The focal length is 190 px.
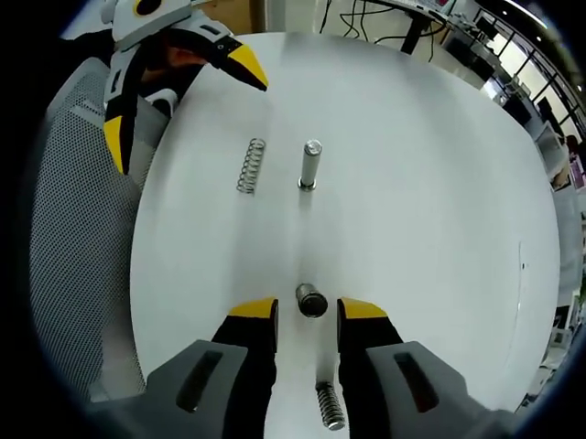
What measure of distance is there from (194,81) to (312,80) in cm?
19.0

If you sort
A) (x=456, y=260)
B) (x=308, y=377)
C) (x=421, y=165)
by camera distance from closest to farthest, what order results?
(x=308, y=377), (x=456, y=260), (x=421, y=165)

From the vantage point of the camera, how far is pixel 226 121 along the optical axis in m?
0.192

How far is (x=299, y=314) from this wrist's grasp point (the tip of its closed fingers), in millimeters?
22

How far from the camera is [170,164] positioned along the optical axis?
17.5 cm

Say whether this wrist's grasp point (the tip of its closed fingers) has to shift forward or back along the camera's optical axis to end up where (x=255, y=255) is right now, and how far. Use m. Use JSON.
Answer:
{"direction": "forward", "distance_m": 0.027}

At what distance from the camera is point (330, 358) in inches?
5.08

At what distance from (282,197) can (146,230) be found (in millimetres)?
147

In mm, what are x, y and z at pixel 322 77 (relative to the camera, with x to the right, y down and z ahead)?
(31, -197, 221)

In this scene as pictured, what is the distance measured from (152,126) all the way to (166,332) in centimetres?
23.9

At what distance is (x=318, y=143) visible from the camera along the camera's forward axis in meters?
0.117

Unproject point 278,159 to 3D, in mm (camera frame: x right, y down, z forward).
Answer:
(-21, -54, 178)

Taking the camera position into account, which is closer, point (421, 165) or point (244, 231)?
point (244, 231)

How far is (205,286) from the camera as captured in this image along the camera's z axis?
0.143 meters

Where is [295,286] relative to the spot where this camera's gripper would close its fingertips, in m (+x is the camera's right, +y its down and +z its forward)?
(-0.008, -0.006, 0.021)

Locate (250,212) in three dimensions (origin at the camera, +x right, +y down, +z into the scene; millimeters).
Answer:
(-43, -3, 162)

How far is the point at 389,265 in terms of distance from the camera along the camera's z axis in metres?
0.154

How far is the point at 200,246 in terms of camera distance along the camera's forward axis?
0.499 feet

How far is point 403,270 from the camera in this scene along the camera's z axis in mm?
153

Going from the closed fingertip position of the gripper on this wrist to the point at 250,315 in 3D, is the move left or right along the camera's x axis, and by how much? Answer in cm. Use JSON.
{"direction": "left", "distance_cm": 2.9}

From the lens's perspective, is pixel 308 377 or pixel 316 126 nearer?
pixel 308 377

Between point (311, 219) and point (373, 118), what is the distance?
14.9 cm

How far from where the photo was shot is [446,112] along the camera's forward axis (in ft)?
0.740

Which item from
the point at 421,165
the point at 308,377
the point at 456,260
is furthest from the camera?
the point at 421,165

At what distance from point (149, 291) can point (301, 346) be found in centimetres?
15.2

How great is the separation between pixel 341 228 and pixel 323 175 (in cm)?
5.2

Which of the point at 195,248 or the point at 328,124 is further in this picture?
the point at 328,124
